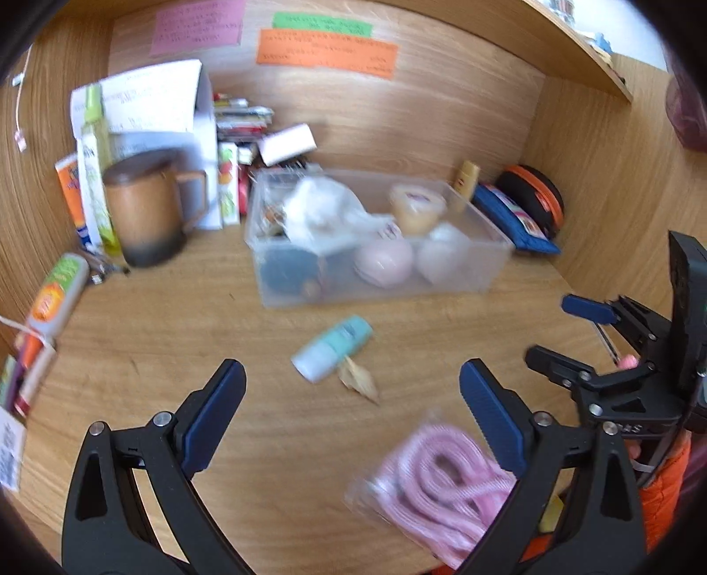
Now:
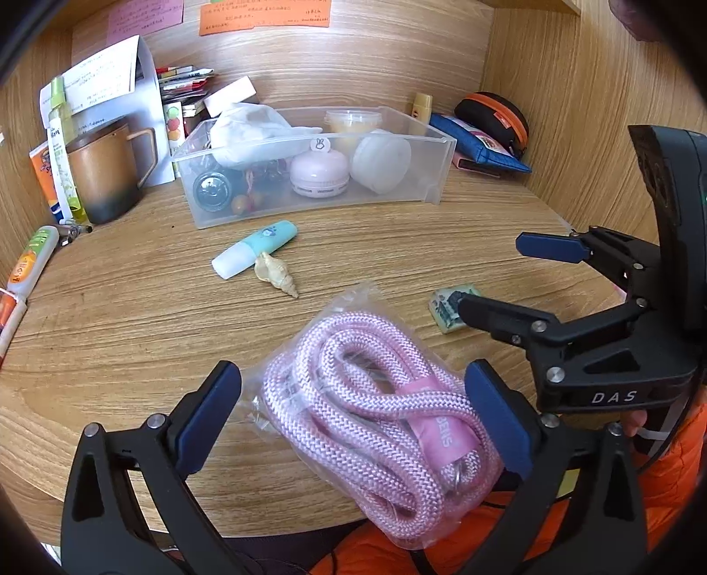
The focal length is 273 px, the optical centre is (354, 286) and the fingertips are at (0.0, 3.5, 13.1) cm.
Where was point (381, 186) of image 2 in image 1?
[438, 279]
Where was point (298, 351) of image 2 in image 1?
[401, 460]
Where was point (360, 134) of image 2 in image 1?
[428, 227]
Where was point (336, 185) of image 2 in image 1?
[401, 278]
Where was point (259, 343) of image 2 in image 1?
[352, 448]
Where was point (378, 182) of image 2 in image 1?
[438, 276]
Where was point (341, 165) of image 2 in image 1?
[407, 256]
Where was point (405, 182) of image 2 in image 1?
[458, 273]
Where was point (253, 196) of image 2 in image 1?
[325, 282]
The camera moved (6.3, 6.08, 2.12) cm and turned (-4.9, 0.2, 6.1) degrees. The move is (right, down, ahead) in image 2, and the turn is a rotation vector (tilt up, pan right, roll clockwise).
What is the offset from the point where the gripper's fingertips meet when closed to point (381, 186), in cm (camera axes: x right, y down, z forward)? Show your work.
In image 1: (438, 279)
Lens distortion: too large to triangulate
Estimated depth ≈ 25.4 cm
Right of the camera ≈ 2.6 cm
Down from the camera ≈ -9.8 cm
Offset = (right, down, depth) - fingertips = (2.6, -9.8, 25.4) - (0.0, 3.5, 13.1) = (2.6, -13.3, 12.3) cm
Would the fingertips close on that exact spot? no
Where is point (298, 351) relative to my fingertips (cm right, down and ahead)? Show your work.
In image 1: (401, 460)
Lens distortion: too large to triangulate
Estimated depth ≈ 11.6 cm
Right of the camera = (x - centre x) · depth / focal length = (298 - 354) · 11.6 / 273 = -2.4 cm
Down from the camera = (y - centre y) · depth / focal length = (351 - 286) · 11.6 / 273 = 2.8 cm
Offset = (right, down, depth) - fingertips = (-2.4, 2.8, 11.6) - (0.0, 3.5, 13.1) = (-2.4, -0.7, -1.5) cm
Would the fingertips close on that exact spot? maybe
